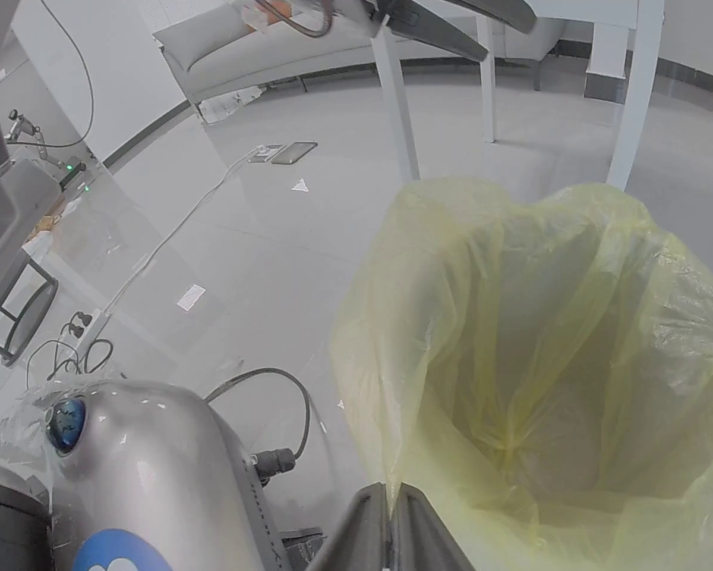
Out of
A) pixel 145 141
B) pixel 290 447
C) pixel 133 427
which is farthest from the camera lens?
pixel 145 141

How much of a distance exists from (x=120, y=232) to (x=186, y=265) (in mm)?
699

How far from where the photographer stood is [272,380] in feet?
1.51

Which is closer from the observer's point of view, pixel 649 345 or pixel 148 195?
pixel 649 345

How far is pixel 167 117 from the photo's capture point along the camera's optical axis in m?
2.73

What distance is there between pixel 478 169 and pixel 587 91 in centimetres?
70.4

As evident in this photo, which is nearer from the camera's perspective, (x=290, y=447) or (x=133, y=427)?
(x=133, y=427)

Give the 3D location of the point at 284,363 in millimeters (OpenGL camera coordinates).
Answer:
(-117, -121, -476)

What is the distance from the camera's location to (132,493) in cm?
13.4

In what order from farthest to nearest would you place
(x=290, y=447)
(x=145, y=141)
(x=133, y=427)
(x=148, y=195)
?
(x=145, y=141) → (x=148, y=195) → (x=290, y=447) → (x=133, y=427)

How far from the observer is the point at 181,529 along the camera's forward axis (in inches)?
4.83

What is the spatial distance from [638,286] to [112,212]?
199.8 centimetres

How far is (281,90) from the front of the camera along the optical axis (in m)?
1.89

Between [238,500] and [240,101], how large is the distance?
99.10 inches

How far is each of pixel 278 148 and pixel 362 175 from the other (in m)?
0.50

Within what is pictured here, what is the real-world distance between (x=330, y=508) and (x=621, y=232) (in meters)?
0.40

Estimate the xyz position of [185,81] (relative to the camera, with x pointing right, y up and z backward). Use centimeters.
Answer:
(-124.6, 149.8, -189.8)

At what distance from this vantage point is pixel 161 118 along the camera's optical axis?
2688mm

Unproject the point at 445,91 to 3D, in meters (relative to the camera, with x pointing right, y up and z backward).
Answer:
(0.340, 0.792, -1.116)

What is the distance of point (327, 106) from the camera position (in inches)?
52.31

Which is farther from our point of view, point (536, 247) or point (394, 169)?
point (394, 169)

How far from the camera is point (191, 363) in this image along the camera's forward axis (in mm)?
541

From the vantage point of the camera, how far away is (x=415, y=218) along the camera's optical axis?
6.38 inches
